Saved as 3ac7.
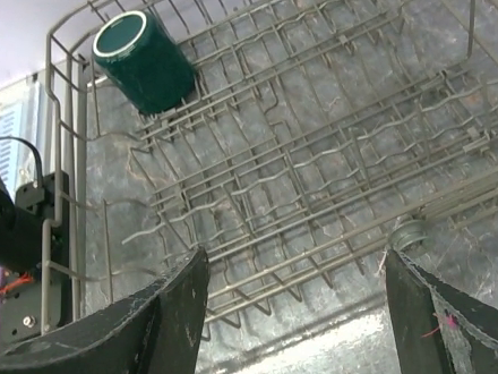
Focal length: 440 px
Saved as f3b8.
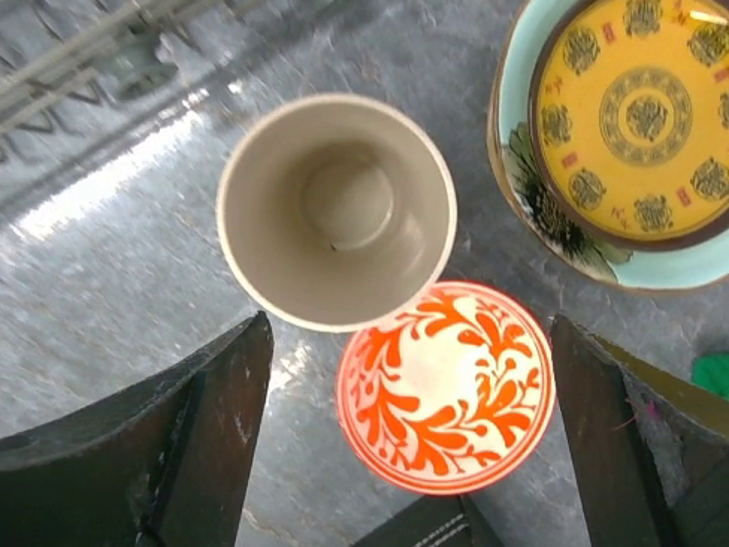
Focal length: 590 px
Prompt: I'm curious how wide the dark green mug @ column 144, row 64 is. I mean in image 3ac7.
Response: 8.1cm

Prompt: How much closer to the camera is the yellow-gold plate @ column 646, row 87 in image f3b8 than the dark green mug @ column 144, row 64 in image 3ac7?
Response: 16.0cm

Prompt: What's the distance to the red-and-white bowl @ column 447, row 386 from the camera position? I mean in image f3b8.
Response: 34.6cm

